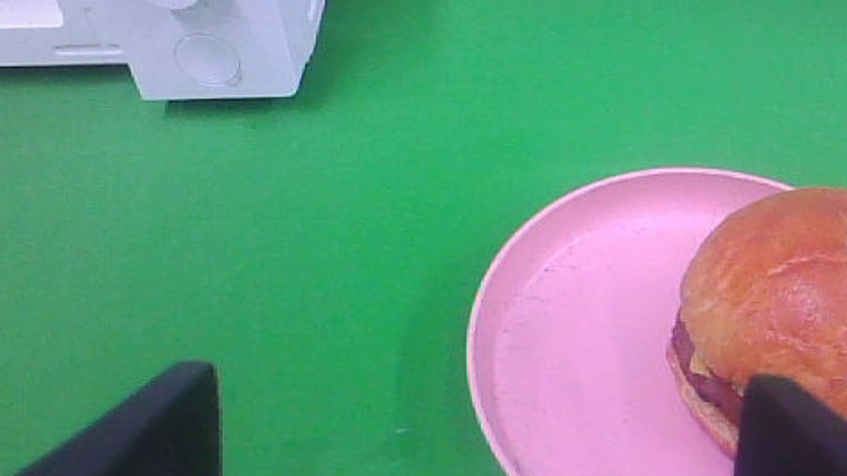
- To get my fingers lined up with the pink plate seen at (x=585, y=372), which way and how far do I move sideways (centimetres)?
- Right: 4.8 centimetres
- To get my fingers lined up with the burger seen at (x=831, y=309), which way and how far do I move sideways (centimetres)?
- Right: 11.3 centimetres
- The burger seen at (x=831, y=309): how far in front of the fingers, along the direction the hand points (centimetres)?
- About 15.3 centimetres
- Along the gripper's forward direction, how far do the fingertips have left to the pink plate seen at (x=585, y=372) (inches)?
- About 9.4 inches
